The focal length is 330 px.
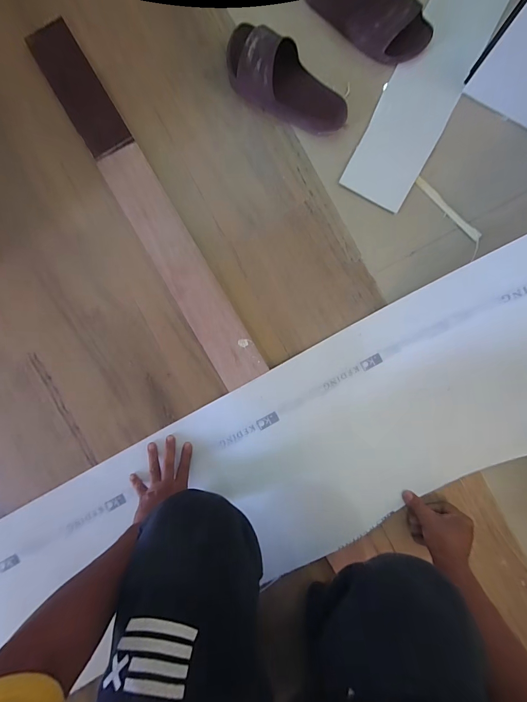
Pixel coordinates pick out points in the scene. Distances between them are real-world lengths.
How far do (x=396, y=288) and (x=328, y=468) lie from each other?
1.118ft

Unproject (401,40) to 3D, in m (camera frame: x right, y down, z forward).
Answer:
(0.238, -0.536, 0.573)

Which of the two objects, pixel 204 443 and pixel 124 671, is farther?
pixel 204 443

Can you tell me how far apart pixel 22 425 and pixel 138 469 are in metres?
0.225

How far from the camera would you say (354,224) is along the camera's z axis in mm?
595

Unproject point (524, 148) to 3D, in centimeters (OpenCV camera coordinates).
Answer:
(47.2, -36.6, 60.0)

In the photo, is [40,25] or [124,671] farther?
[40,25]

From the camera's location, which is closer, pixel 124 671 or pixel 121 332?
pixel 124 671

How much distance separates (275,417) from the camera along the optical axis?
0.576 metres

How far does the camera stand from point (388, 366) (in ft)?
1.936

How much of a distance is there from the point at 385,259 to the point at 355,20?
0.415 meters

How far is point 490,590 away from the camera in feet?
1.937

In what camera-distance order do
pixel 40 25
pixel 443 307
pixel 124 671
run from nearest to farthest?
pixel 124 671
pixel 443 307
pixel 40 25

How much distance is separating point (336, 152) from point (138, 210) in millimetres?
370

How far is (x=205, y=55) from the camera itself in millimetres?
602

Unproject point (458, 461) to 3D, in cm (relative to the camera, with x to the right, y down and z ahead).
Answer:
(34.7, 19.8, 59.1)

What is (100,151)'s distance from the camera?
59.2cm

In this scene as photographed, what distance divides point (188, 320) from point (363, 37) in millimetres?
580

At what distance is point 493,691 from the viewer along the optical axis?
0.319 metres

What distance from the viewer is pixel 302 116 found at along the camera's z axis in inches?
23.22

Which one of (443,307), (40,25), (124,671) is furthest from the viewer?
(40,25)

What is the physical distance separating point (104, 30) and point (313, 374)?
74.6 centimetres

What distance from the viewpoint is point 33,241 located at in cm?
60.8
